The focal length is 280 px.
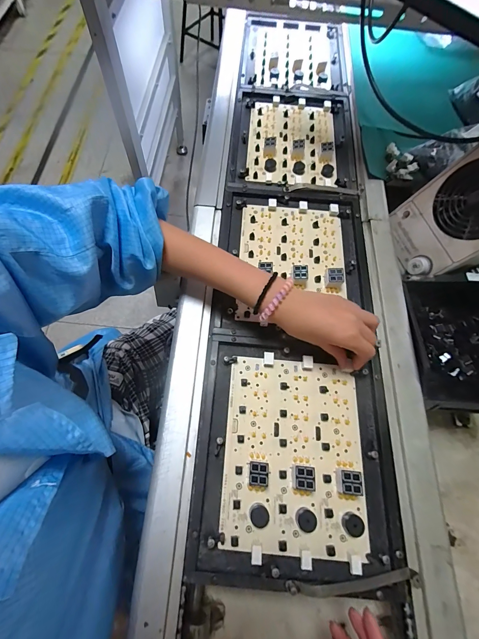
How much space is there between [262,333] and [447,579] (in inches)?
12.57

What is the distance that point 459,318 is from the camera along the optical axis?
0.465 metres

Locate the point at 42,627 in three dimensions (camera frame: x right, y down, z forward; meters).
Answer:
(-0.150, 0.234, 0.215)

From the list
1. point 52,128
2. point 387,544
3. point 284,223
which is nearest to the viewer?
point 387,544

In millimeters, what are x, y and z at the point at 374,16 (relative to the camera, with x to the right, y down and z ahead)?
(235, -534, 496)

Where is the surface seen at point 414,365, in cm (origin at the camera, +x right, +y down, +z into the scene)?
(23.6, 6.2, 40.1)

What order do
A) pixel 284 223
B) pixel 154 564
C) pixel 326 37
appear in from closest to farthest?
pixel 154 564, pixel 284 223, pixel 326 37

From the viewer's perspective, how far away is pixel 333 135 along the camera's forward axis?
558mm

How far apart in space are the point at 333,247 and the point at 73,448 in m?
0.437

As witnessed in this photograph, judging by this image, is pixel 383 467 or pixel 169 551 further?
pixel 383 467

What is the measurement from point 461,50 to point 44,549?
1114 mm

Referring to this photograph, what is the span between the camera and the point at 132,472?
17.11 inches

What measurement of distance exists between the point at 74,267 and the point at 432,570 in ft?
1.585

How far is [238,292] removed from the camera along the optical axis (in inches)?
13.61

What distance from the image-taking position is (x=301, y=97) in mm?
584

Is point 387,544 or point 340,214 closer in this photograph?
point 387,544

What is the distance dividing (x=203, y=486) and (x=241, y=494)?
4.6 cm

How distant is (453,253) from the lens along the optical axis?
0.452 metres

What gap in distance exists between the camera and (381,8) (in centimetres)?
49.1

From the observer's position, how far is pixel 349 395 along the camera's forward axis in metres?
0.389

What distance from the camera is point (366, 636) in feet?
0.907

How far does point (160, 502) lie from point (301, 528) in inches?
6.34

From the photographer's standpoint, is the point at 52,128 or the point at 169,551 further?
the point at 52,128
